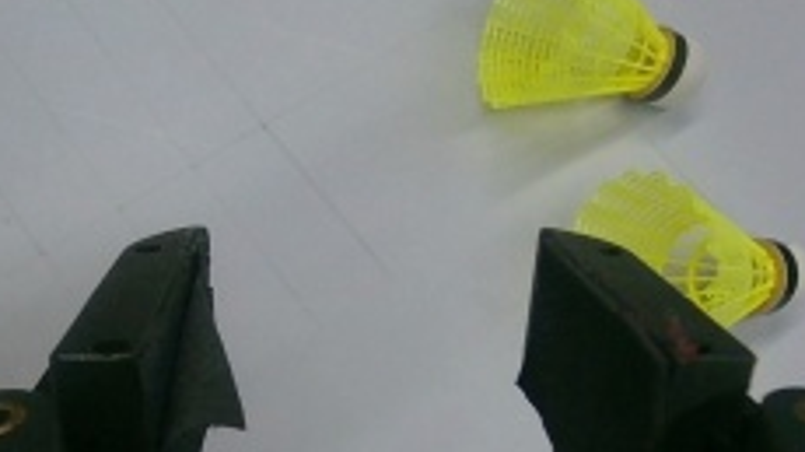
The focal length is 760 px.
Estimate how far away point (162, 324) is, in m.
0.088
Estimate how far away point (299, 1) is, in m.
0.296
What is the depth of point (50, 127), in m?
0.267
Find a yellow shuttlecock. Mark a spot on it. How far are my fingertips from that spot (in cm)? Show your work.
Where the fingertips would meet: pixel (366, 307), depth ≈ 10.8 cm
Yellow shuttlecock: pixel (736, 275), depth ≈ 22.9 cm
Ahead = object depth - fingertip depth = 22.9 - 10.8 = 12.1 cm
Right of the fingertips ≈ 11.7 cm
Down from the fingertips ≈ -1.5 cm
Total distance = √(ahead² + right² + down²) = √(12.1² + 11.7² + (-1.5)²) = 16.9 cm
